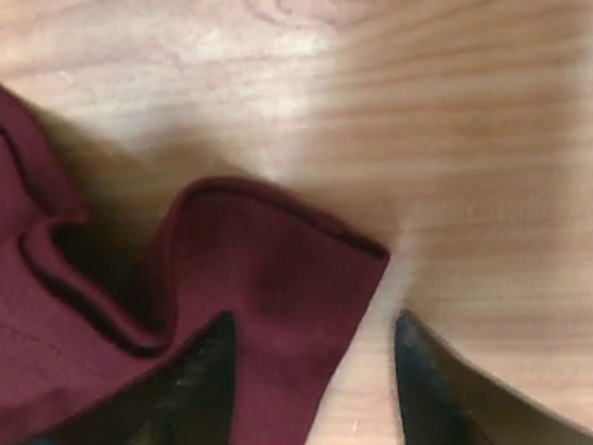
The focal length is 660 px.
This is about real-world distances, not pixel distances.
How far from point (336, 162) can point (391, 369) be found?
0.06 meters

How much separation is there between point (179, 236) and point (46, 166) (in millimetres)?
36

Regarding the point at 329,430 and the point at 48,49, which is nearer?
the point at 48,49

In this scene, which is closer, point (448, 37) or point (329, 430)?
point (448, 37)

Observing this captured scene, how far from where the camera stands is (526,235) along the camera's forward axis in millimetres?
128

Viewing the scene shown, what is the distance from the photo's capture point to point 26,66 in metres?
0.14

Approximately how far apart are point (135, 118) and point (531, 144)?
0.265ft

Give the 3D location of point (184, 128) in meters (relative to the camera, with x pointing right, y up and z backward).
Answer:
(-0.023, 0.019, -0.139)

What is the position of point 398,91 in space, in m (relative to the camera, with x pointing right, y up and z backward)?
(0.019, 0.024, -0.122)

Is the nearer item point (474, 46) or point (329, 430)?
point (474, 46)

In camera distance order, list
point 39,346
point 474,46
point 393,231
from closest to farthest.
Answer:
1. point 474,46
2. point 393,231
3. point 39,346

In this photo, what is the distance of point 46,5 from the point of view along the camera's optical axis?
0.13 metres

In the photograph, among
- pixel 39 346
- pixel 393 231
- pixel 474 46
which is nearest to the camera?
pixel 474 46

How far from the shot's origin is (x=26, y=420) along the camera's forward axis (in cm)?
18.2

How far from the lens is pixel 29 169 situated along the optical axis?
0.15 meters

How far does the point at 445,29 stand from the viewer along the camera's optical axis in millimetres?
114

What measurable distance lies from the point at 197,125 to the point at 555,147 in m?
0.07

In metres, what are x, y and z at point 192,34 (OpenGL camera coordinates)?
(-0.020, 0.036, -0.128)

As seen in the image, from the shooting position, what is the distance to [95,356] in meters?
0.15

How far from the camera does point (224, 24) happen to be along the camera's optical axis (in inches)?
4.92

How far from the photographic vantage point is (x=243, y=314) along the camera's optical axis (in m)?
0.16

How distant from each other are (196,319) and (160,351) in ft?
0.05
